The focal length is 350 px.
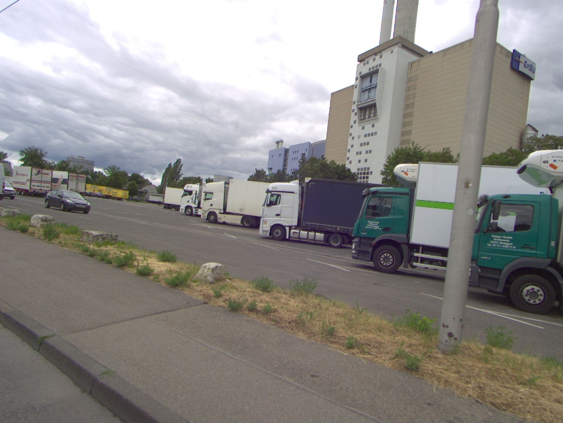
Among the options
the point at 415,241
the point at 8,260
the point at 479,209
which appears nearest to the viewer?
the point at 479,209

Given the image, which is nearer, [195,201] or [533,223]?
[533,223]

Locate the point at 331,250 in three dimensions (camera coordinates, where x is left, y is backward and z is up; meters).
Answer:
(-2.87, -19.76, -2.13)

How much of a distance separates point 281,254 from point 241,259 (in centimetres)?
381

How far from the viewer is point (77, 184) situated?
52306 millimetres

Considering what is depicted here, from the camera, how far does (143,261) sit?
716cm

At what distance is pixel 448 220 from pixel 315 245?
1076cm

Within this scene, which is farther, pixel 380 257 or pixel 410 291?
pixel 380 257

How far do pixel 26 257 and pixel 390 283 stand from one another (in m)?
8.62

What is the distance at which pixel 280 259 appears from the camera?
1226cm

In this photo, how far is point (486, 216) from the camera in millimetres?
8299

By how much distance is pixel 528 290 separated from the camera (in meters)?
7.77

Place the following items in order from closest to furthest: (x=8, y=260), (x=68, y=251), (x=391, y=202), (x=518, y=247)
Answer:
(x=8, y=260) → (x=68, y=251) → (x=518, y=247) → (x=391, y=202)

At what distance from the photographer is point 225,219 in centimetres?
3201

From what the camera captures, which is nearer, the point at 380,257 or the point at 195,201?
the point at 380,257

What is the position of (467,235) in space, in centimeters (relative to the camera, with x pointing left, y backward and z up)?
(-200, -370, -25)

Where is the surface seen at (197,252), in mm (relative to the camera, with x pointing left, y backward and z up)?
(2668, -11017, -1262)

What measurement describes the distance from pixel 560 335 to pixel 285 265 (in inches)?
269

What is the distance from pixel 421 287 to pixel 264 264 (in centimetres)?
460

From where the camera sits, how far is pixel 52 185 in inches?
1981

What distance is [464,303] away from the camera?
142 inches

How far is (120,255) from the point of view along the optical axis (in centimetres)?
745

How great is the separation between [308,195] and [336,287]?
13.9 meters
